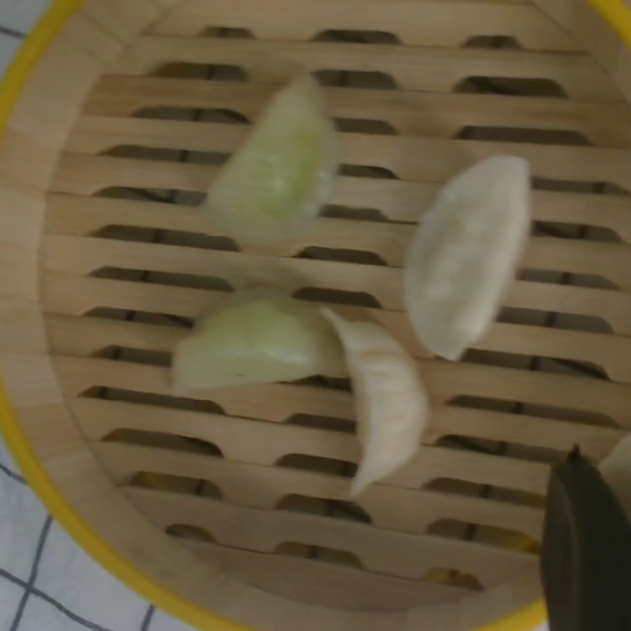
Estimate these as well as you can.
(1) I'd like the distance from the camera to the dumpling near (471, 235).
A) 147 mm B) 92 mm C) 235 mm
Solution: C
(2) Along whichever side is longest, how long is the dumpling near (471, 235)?
A) 42 mm B) 61 mm
Solution: B
(3) Would you mind estimating how wide the dumpling near (471, 235) is?
A) 33 mm B) 72 mm
Solution: A
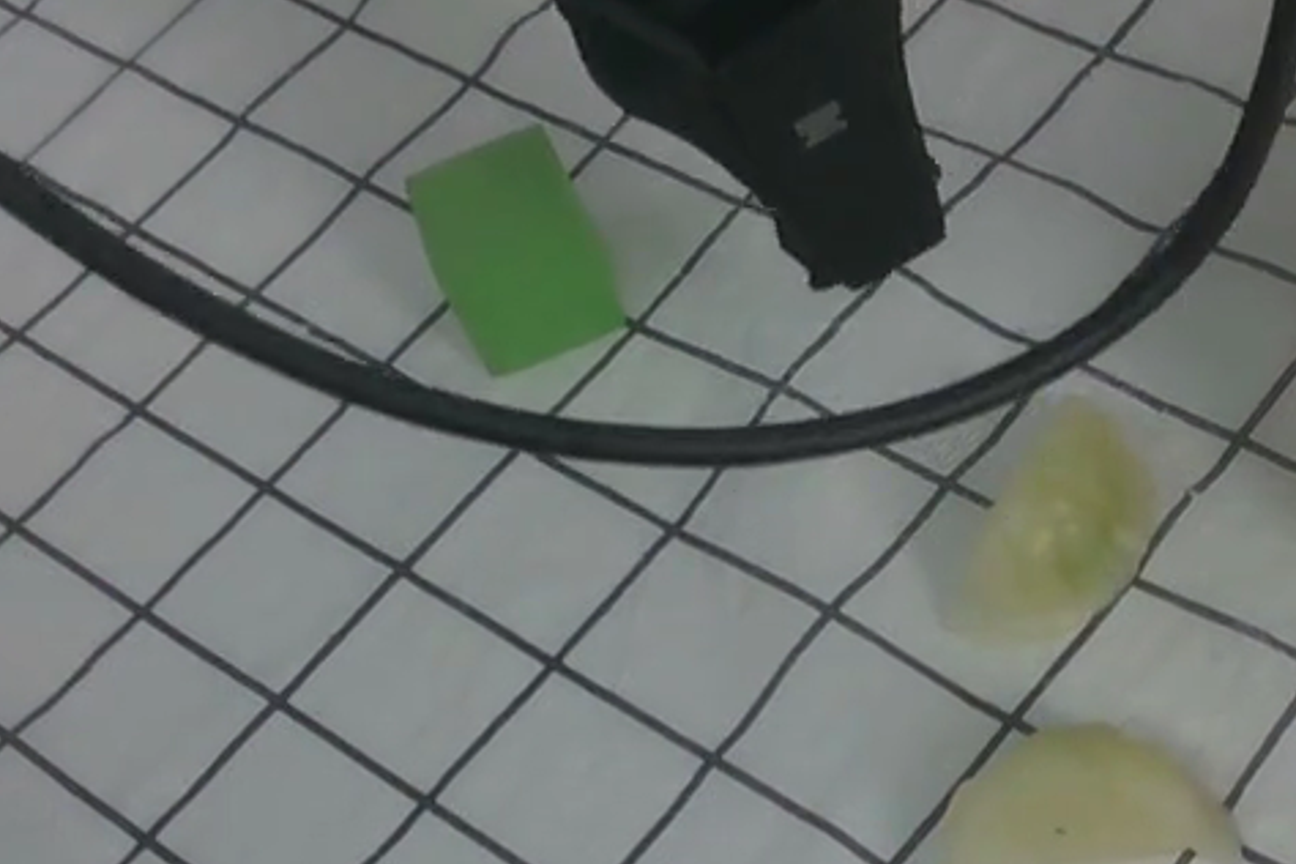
(4) I'd like the distance from the camera to the green cube near (518, 258).
A) 561 mm B) 1170 mm
Solution: A
(5) Would you mind estimating how wide the green cube near (518, 258) is?
A) 64 mm B) 37 mm C) 112 mm
Solution: B
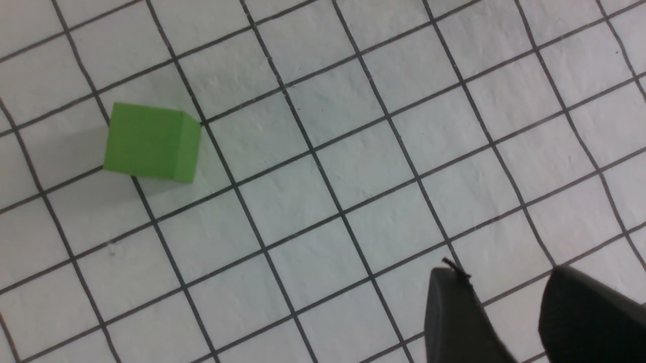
(6) I'd like the distance from the camera to the green cube near (153, 134).
A) 145 mm B) 337 mm C) 221 mm D) 514 mm
Solution: C
